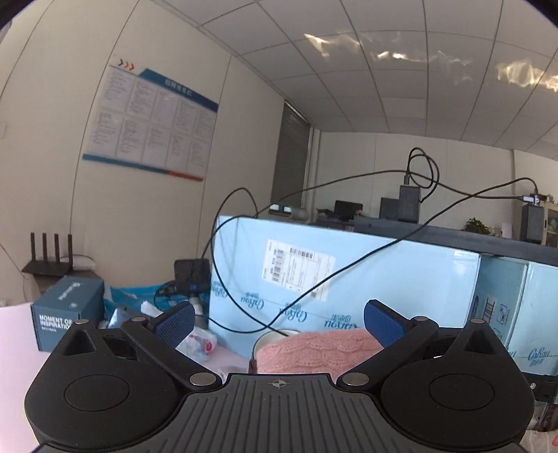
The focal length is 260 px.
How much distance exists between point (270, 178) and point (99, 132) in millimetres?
2216

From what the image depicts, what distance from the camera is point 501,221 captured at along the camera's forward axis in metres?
2.851

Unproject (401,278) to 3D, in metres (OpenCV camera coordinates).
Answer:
(0.170, 0.055, 0.335)

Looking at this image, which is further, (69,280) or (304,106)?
(304,106)

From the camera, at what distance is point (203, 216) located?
7.600ft

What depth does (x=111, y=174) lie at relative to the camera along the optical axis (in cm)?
144.6

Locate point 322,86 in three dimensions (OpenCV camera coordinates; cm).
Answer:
(50.2, -182.6, 269.7)

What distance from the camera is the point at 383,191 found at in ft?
12.291

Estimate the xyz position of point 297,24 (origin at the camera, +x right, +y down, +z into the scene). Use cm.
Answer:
(14.2, -180.8, 162.8)

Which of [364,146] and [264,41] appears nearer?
[264,41]

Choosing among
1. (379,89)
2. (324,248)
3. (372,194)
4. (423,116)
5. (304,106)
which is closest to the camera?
(324,248)

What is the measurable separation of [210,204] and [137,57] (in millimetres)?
1490

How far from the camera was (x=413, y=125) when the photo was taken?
3.173 m

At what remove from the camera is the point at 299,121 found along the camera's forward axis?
3.686 meters

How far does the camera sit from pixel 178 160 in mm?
1945

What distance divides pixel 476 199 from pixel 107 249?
14.770 ft

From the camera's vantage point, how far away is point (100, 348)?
0.064 m

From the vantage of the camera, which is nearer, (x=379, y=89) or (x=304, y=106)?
(x=379, y=89)

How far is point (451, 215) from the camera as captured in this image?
3.301 metres

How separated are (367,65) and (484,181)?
8.492 ft

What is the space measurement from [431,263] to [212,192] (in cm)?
228.4

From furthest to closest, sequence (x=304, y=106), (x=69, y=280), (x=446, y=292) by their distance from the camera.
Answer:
(x=304, y=106)
(x=69, y=280)
(x=446, y=292)

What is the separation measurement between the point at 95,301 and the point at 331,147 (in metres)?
4.260
